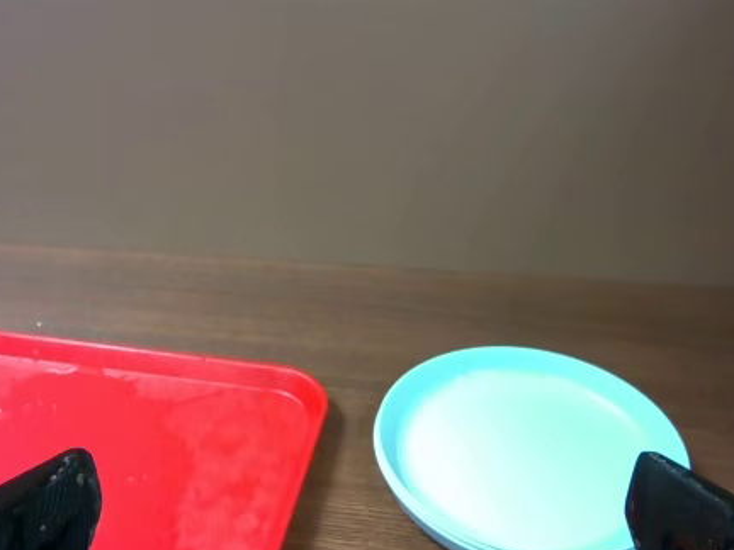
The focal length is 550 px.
The z-distance from the camera to the spot at pixel <682, 209> is 579 millimeters.
The spot at pixel <534, 336> lies at roughly 507 millimeters from the camera.
The difference in camera distance, the spot at pixel <221, 389> minus the spot at pixel <321, 496>, is 86 millimeters.
Depth comparison of the spot at pixel <271, 384> and the spot at pixel <621, 179>: the farther is the spot at pixel <621, 179>.
